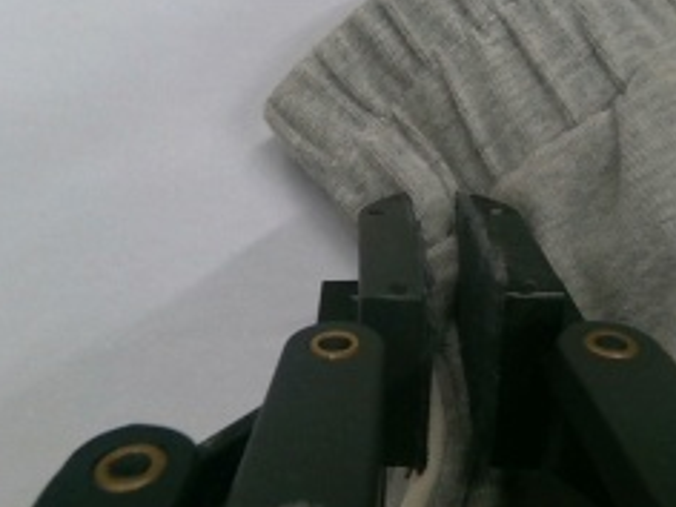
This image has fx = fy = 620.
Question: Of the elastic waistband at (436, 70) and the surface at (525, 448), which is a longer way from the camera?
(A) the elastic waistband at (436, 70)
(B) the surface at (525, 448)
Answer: A

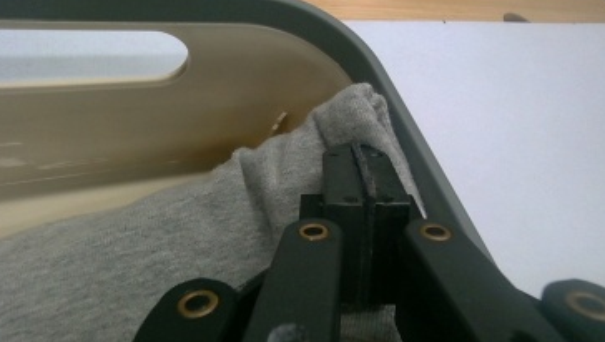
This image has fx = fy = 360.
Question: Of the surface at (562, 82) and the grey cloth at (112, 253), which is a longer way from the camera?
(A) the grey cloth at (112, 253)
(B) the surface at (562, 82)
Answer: B

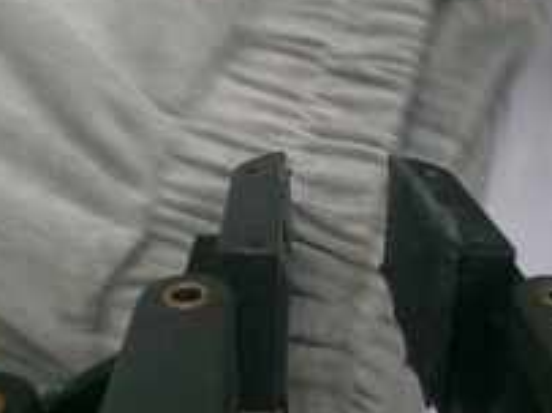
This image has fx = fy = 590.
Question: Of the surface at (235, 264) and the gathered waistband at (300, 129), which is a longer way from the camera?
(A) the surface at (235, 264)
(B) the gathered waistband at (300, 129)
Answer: B

